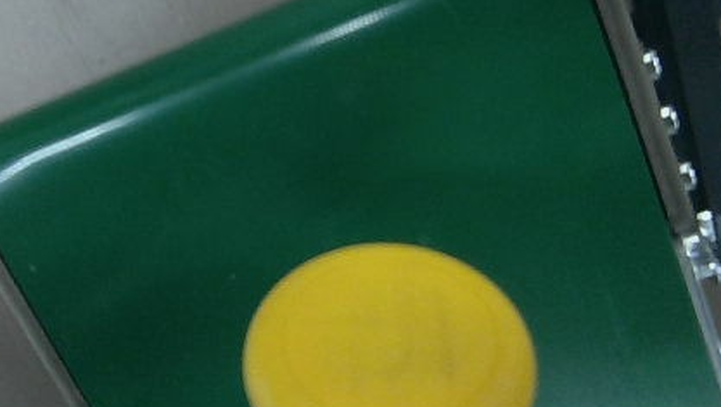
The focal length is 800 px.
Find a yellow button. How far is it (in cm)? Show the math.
Position in the image: (391, 359)
Opposite edges: (244, 366), (535, 366)
Size in the image = 535 − 244 = 291 px
True size ≈ 4.7 cm
Depth = focal length × true size / size in the image = 800 × 4.7 / 291 = 12.9 cm
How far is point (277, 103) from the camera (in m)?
0.17
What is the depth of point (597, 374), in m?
0.20
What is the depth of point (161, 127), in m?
0.18
